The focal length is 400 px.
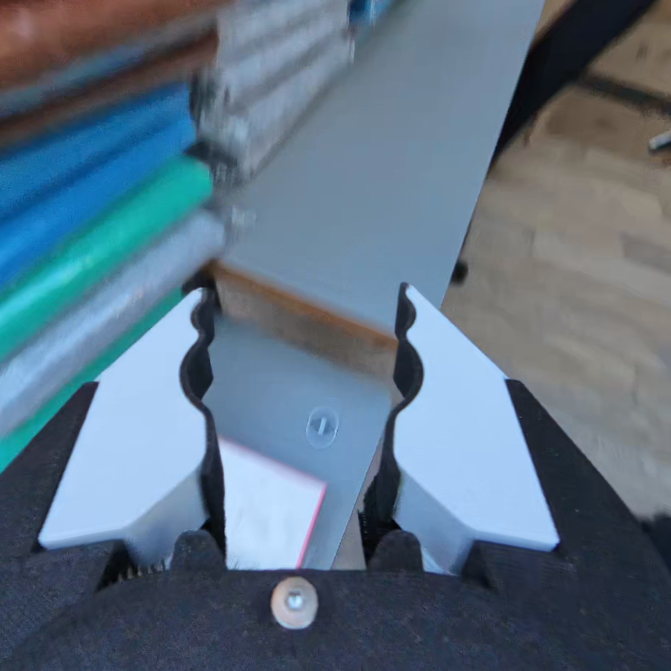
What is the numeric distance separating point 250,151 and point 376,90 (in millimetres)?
274

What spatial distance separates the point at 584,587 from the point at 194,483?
0.198 ft

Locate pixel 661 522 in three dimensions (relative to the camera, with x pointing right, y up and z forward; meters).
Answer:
(0.410, -0.236, 0.549)

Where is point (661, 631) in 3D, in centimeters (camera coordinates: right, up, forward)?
(4.1, -3.7, 5.5)

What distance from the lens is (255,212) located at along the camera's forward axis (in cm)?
45.3

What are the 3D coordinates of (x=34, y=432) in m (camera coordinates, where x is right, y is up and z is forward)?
(-0.238, -0.076, 0.298)

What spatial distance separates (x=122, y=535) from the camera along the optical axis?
0.06 metres

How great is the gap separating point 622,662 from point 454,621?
0.02 meters

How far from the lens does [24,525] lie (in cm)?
6.0

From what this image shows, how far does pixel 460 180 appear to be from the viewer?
521mm

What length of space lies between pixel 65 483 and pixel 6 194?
26.2cm

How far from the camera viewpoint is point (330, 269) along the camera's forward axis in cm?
42.5

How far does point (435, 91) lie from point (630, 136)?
2.00m

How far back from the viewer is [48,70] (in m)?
0.19

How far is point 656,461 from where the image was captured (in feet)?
4.29

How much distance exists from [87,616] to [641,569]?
0.07 meters

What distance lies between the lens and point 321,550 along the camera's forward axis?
38.8 centimetres

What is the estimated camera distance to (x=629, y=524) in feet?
0.22
